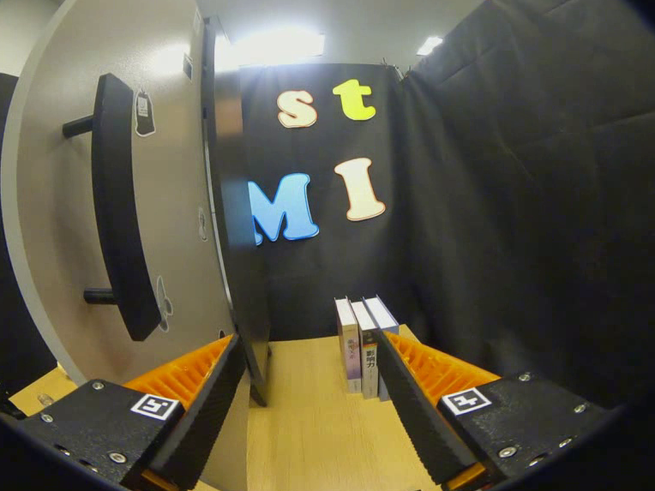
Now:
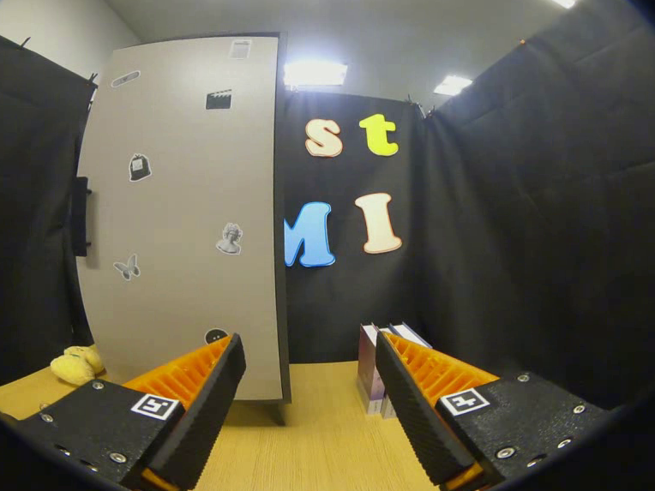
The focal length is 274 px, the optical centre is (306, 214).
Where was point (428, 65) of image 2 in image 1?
[402, 28]
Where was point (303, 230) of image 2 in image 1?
[283, 202]
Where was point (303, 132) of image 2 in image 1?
[275, 105]
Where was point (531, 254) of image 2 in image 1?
[519, 213]
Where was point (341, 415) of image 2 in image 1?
[322, 395]
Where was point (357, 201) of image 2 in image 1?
[336, 169]
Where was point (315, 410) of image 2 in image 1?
[297, 389]
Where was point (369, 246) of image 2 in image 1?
[351, 213]
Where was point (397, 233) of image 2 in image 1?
[380, 198]
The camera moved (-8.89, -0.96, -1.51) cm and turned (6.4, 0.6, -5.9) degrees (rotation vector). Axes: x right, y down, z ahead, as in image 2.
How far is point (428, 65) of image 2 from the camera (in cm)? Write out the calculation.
Match in image 1: (402, 28)
Lens distortion: too large to triangulate
Estimated depth ≈ 232.3 cm
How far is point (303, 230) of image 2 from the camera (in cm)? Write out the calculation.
Match in image 1: (283, 202)
Lens distortion: small
With the camera's turn undone = (283, 202) rotated by (-6.4, -0.6, 5.9) degrees = (280, 230)
Disparity in x = 280 - 303 = -23 px
Pixels from centre = 280 - 306 = -26 px
Depth = (focal length × move right - pixels from centre × move ahead) / disparity = (274 × (-8.89) - (-26) × (-1.51)) / (-23) = (-2435.86 - 39.26) / (-23) = -2475.12 / (-23) = 107.6 cm
